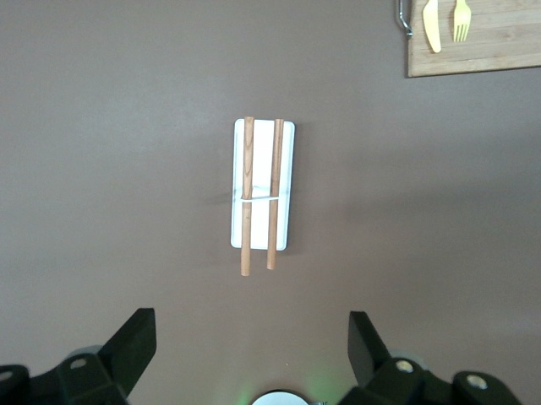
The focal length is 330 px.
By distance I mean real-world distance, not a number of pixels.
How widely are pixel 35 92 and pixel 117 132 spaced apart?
0.516 ft

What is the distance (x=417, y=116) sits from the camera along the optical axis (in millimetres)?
578

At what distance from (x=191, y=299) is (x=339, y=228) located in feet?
1.084

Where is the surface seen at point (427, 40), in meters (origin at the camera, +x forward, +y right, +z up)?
(0.537, 0.255, 0.275)

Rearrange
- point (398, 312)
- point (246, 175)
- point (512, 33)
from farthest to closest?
point (398, 312)
point (512, 33)
point (246, 175)

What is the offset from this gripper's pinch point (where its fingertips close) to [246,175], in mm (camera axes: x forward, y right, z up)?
(313, -29, 107)

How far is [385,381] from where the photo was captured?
3.97 inches

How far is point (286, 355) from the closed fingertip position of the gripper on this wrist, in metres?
0.583

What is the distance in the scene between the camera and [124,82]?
1.888 ft

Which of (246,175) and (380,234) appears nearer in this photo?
(246,175)

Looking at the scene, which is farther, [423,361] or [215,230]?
[423,361]

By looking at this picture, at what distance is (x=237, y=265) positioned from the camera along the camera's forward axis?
2.121ft

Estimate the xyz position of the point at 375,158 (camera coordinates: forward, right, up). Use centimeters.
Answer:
(59.6, 18.7, 8.7)

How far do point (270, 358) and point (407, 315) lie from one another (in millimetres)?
296

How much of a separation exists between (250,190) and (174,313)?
353 millimetres

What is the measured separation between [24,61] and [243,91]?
0.388 meters

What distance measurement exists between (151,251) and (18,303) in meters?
0.312

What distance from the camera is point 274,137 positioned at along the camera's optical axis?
19.39 inches

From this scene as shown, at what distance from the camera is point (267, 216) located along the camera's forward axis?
569 mm

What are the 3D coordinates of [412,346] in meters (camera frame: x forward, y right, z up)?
(0.675, 0.288, -0.292)

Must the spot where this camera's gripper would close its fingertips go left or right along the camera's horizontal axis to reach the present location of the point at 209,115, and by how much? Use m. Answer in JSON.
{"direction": "left", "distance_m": 0.104}

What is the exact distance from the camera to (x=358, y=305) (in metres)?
0.658

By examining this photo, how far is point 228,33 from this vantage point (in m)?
0.555

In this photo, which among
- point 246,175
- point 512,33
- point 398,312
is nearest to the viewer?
point 246,175

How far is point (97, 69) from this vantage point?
1.876 ft

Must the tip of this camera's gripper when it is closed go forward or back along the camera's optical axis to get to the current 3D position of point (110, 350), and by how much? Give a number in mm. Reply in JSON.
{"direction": "back", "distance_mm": 48}
